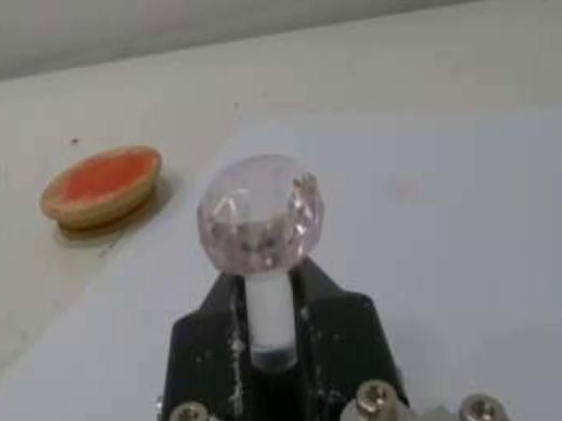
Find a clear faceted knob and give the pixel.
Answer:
[259,216]

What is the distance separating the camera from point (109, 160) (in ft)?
0.872

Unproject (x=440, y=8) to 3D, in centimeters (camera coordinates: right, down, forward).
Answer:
(12.9, -12.4, 44.1)

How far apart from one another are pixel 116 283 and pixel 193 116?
160 millimetres

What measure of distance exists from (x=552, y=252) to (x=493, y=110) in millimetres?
103

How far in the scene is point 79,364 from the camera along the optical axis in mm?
171

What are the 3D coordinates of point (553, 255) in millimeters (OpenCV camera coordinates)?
(86, 11, 173)

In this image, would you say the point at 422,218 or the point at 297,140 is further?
the point at 297,140

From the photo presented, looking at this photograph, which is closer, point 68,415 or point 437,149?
point 68,415

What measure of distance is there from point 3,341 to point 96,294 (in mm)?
36

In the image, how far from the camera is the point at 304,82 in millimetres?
356

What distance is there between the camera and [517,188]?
0.680ft

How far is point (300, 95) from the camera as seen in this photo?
1.110ft

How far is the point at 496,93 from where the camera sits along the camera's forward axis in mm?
280

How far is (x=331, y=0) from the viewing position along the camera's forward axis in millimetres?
470

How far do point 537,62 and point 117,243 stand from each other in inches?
9.40

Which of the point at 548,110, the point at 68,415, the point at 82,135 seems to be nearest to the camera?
the point at 68,415

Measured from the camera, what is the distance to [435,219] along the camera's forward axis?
0.201m

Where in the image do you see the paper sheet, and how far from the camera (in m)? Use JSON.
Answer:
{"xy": [480, 236], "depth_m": 0.187}
